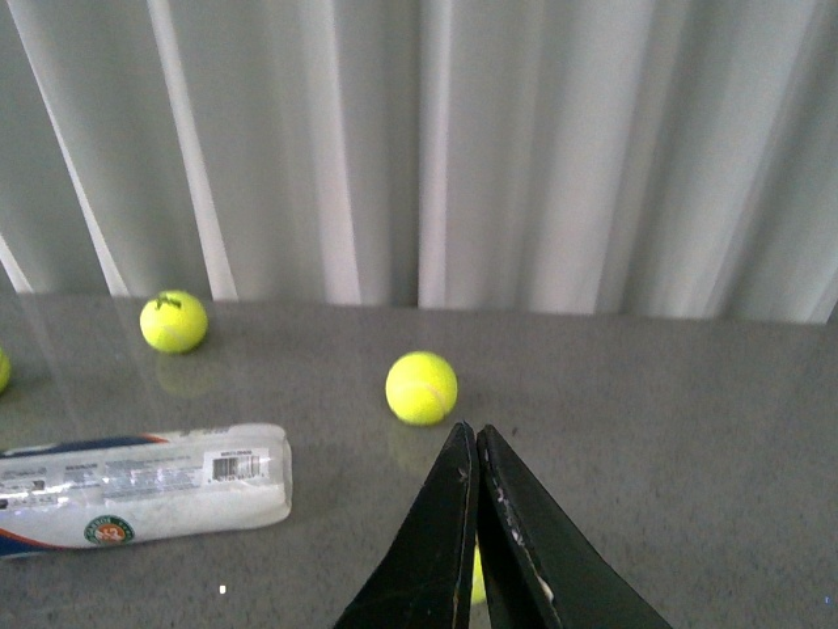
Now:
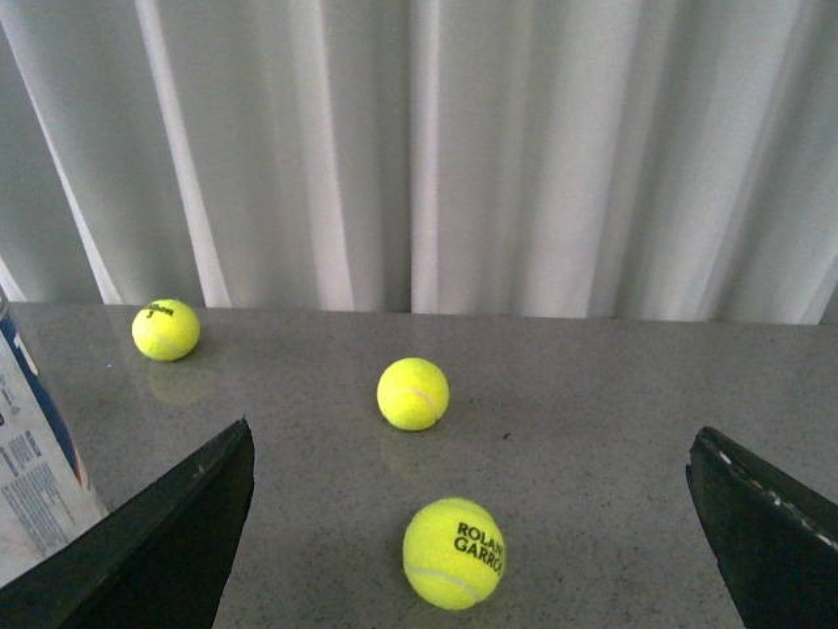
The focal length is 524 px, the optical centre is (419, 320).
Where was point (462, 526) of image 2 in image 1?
hidden
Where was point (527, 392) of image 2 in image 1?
[534, 388]
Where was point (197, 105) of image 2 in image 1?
[206, 96]
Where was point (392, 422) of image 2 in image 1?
[400, 416]
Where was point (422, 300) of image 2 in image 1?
[429, 294]
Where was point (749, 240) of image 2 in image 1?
[758, 238]
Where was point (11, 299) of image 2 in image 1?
[18, 289]
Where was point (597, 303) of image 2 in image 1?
[605, 299]
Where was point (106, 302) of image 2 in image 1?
[113, 293]
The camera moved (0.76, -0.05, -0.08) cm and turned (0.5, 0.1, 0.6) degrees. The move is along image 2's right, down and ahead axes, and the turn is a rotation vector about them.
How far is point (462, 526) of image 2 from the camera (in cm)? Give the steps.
Same point in image 1: hidden, so can't triangulate
Estimated depth ≈ 33.7 cm
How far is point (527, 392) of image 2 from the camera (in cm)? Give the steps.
Same point in image 1: (534, 388)
Lens distortion: small
Corrected for the turn = (534, 388) rotated by (-0.5, -0.1, -0.6) degrees = (534, 391)
Disparity in x = 534 − 527 = 7 px, too small to triangulate
Estimated depth ≈ 55.9 cm
